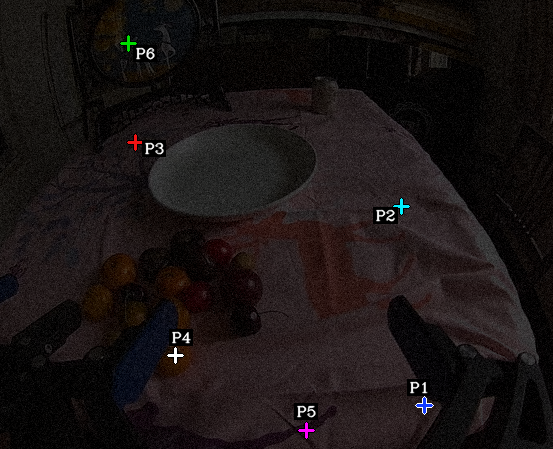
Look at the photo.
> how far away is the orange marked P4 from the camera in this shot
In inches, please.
6.7 inches
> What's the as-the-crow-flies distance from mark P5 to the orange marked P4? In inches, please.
4.6 inches
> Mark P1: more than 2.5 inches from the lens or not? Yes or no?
Yes
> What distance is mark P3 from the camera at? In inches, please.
20.6 inches
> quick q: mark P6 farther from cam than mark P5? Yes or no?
Yes
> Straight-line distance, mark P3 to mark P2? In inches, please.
23.0 inches
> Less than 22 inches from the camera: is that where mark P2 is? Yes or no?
Yes
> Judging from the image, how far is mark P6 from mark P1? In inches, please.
33.3 inches
